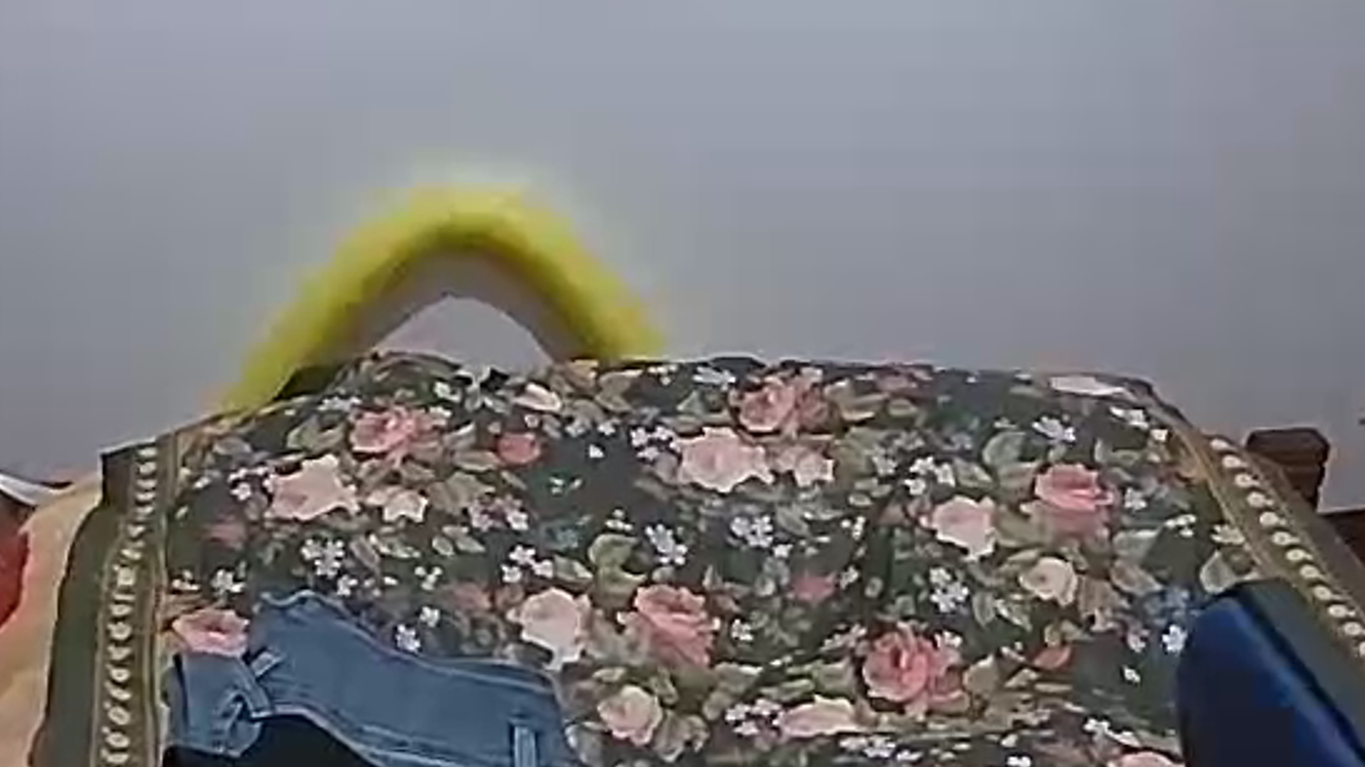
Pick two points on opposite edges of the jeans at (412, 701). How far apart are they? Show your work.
Actual span ≈ 20.0 cm
Edges: (176, 664), (564, 725)
Span in the image = sqrt((564 - 176)^2 + (725 - 664)^2) = 393 px
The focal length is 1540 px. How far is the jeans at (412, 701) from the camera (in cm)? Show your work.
Depth = focal length * actual span / span in the image = 1540 * 20.0 / 393 = 78.4 cm
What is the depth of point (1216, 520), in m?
0.844
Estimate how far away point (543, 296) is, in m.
1.718
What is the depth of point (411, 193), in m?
1.699
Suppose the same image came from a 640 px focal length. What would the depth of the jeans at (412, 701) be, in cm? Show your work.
Depth = focal length * actual span / span in the image = 640 * 20.0 / 393 = 32.6 cm
